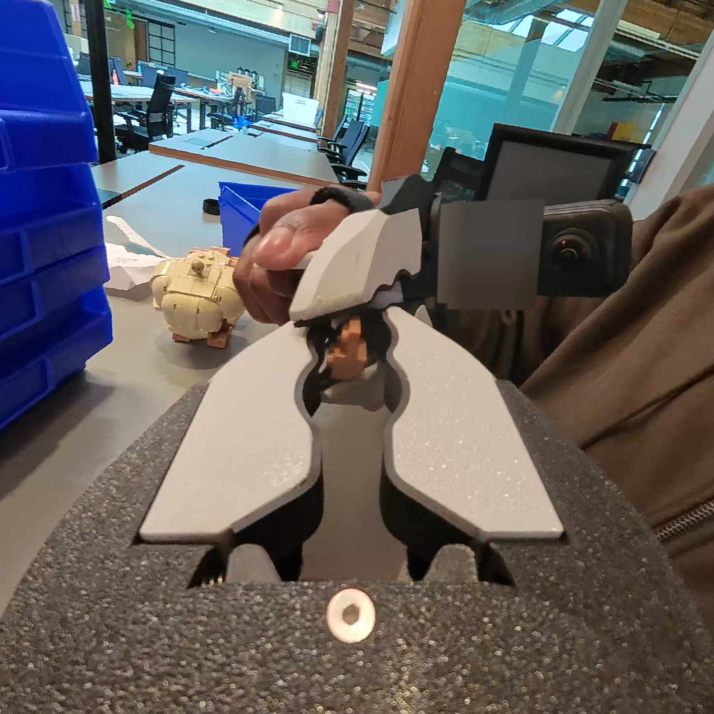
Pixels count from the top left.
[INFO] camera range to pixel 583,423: 29.8 centimetres.
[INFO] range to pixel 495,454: 7.7 centimetres.
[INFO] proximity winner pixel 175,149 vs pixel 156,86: Pixel 175,149.
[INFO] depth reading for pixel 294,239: 13.7 centimetres.
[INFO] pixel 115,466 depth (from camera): 7.5 centimetres.
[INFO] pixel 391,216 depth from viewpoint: 14.3 centimetres.
